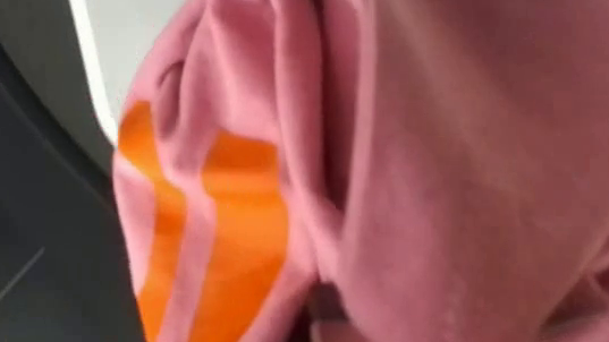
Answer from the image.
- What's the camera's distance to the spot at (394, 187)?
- 0.125 meters
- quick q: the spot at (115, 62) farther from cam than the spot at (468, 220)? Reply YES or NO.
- YES
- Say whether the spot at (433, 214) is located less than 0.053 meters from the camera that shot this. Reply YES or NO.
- NO
